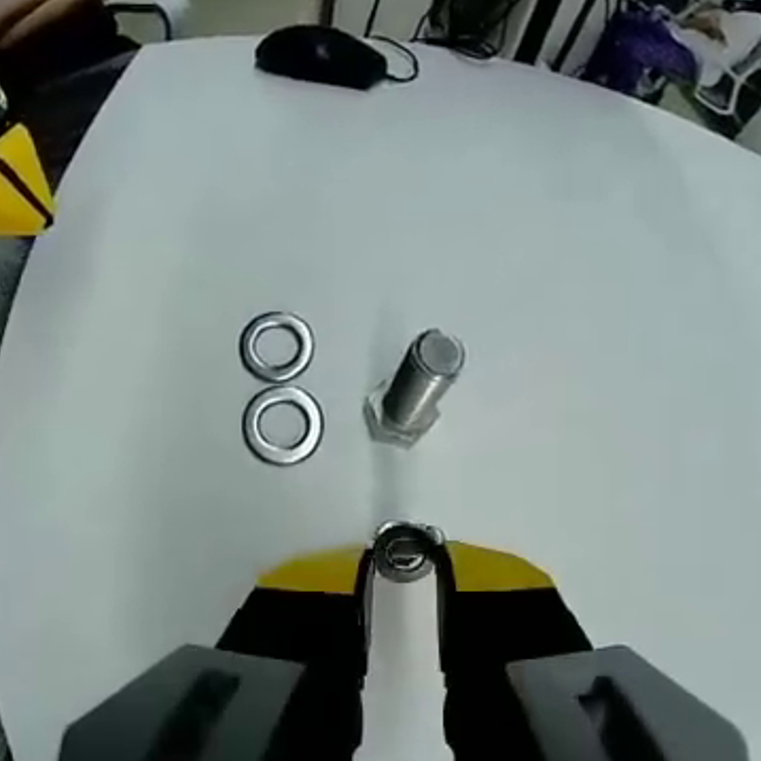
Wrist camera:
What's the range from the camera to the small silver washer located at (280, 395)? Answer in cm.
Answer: 19.8 centimetres
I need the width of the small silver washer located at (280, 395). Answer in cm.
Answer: 3.4 centimetres
